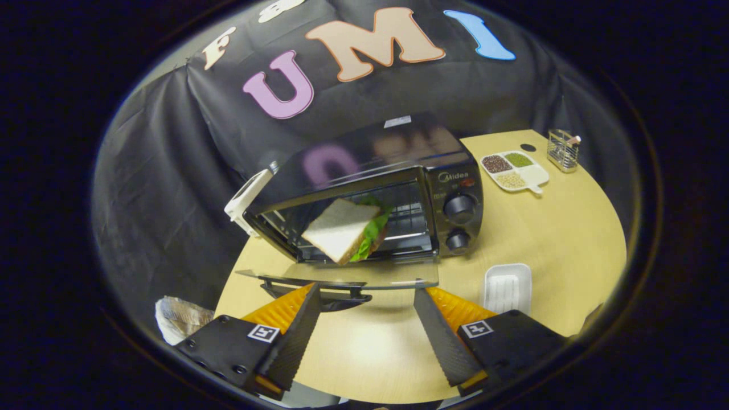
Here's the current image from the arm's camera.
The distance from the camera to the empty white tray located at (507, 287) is 20.3 centimetres.
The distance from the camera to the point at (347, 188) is 20.8 centimetres.
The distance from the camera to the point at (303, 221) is 38.6 centimetres.
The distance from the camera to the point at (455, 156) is 16.7 centimetres.
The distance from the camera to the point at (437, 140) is 20.6 centimetres.
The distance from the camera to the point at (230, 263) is 72.0 centimetres.
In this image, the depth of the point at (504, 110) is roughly 44.4 centimetres.
